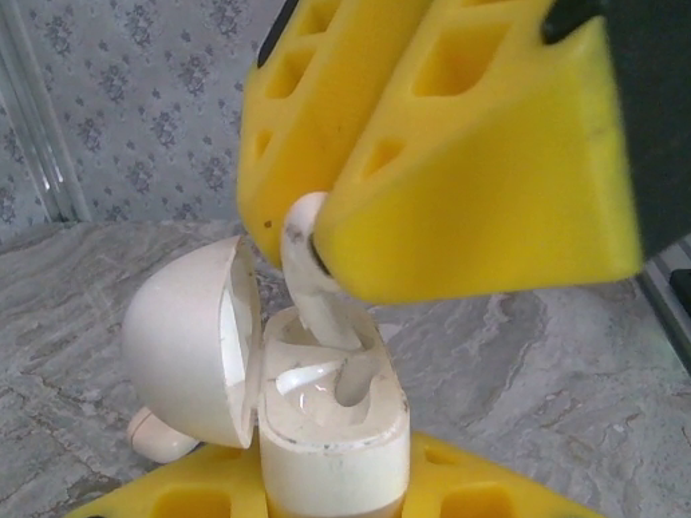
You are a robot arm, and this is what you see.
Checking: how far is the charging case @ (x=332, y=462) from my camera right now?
About 0.06 m.
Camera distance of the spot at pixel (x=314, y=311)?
0.07 m from the camera.
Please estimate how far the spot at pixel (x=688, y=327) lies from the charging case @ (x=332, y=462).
About 0.41 m, straight-line.
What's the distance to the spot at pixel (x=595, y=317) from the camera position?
It's about 0.41 m away.
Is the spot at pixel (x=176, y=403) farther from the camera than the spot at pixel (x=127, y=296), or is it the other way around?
The spot at pixel (x=127, y=296), I'd say.
